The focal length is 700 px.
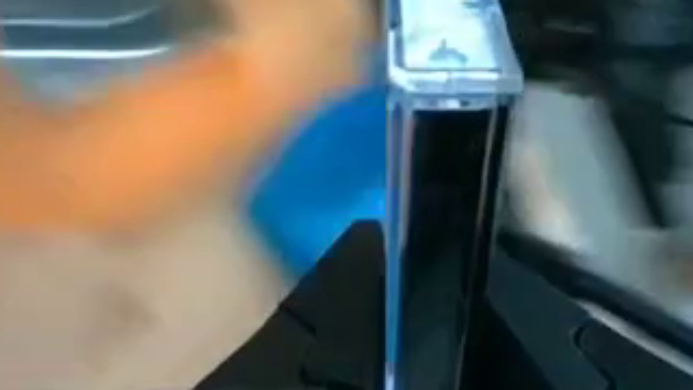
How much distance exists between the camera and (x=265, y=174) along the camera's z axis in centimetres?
37.9

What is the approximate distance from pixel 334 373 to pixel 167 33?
0.306m

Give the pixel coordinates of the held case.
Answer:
(434, 63)

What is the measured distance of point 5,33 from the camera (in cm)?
27.0

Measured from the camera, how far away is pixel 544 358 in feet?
0.226

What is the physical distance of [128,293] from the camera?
296mm

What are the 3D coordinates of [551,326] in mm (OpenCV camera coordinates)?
(21, 14, 74)

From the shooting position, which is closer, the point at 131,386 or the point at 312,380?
the point at 312,380

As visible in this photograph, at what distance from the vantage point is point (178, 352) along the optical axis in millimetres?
311

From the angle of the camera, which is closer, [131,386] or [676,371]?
[676,371]

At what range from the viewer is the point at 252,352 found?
6.8 centimetres

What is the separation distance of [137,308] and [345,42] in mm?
252

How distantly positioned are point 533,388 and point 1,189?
0.240m

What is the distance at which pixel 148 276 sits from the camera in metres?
0.306

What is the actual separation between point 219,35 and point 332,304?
1.046 ft

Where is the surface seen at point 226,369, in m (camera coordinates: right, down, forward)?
(-0.011, 0.016, 0.066)

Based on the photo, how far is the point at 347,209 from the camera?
411 mm
